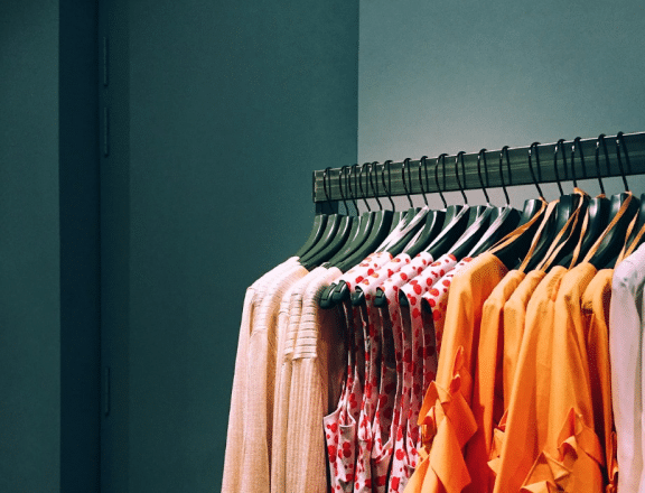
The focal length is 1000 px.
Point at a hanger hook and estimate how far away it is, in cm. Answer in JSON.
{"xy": [626, 157], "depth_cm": 168.3}
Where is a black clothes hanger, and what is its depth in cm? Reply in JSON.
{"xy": [421, 230], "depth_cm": 187.4}
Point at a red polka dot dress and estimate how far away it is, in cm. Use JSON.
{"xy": [421, 350], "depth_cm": 170.9}
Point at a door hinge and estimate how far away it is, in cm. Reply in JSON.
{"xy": [106, 391], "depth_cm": 216.8}
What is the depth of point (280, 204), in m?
2.55
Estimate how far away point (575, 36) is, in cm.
223.5
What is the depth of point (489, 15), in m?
2.39
